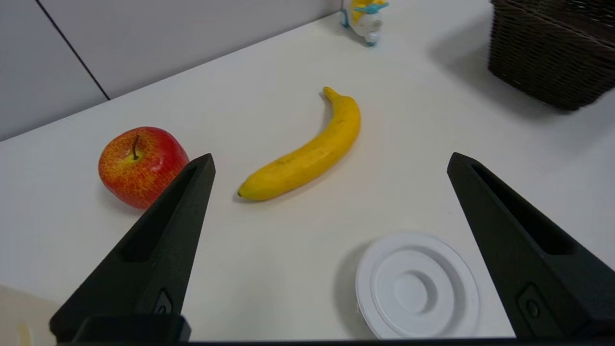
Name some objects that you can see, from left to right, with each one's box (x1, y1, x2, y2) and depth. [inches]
- red apple: [98, 127, 189, 209], 11.2 in
- yellow banana: [238, 87, 360, 200], 12.8 in
- white round lid: [356, 231, 479, 339], 10.9 in
- dark brown wicker basket: [489, 0, 615, 111], 14.2 in

